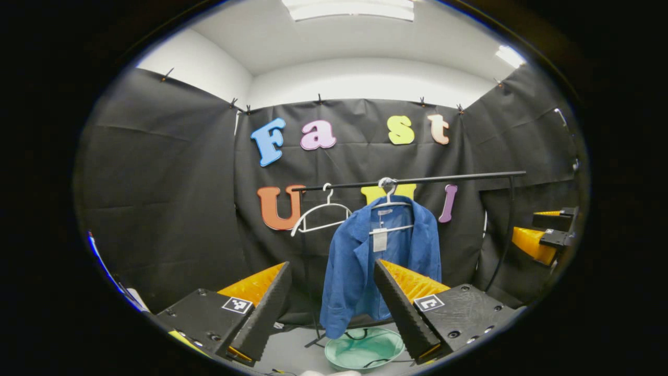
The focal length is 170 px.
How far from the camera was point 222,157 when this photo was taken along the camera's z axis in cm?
85.0

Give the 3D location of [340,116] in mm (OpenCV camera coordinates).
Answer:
(50, -532, 966)

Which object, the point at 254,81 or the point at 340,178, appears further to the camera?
the point at 254,81

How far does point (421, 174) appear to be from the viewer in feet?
2.853

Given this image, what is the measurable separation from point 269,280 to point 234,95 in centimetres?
202.1

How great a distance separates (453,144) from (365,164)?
0.635 m

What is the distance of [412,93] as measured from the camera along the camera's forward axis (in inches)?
40.96

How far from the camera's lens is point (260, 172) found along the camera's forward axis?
957 millimetres

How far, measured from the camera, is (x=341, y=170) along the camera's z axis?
0.936 meters

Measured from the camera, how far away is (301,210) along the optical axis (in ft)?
3.037

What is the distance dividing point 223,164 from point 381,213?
931mm

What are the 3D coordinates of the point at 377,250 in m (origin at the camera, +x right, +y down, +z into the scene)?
(0.145, 0.222, 0.495)

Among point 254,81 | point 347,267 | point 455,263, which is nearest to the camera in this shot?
point 347,267

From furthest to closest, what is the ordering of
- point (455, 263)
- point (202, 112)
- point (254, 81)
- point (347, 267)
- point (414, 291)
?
1. point (254, 81)
2. point (455, 263)
3. point (202, 112)
4. point (347, 267)
5. point (414, 291)

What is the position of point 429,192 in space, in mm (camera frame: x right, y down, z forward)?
(572, 13, 866)

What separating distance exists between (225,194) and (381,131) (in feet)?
3.403

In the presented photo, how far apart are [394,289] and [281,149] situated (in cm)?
100.6

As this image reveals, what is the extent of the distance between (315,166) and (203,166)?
667 millimetres

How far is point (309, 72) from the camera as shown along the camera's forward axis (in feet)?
4.562

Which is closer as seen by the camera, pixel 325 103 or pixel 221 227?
pixel 221 227

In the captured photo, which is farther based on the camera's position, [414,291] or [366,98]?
[366,98]

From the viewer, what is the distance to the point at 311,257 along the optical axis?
3.019 ft

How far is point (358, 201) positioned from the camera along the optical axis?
909 millimetres
